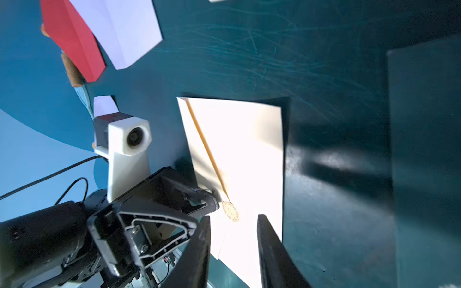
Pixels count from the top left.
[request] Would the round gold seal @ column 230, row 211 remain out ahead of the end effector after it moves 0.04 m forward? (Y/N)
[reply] Y.
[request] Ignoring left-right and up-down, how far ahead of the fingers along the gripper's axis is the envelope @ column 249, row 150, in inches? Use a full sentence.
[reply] The approach depth from the fingertips to the envelope @ column 249, row 150 is about 1.8 in.
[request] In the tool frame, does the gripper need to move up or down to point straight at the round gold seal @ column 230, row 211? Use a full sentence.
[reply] To aim directly at the round gold seal @ column 230, row 211, the end effector must shift, in its own frame, down.
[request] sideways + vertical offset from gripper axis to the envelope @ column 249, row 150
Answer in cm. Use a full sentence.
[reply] In the end effector's frame, pointing the fingers straight at the envelope @ column 249, row 150 calls for a shift of 1.4 cm right and 2.1 cm up.
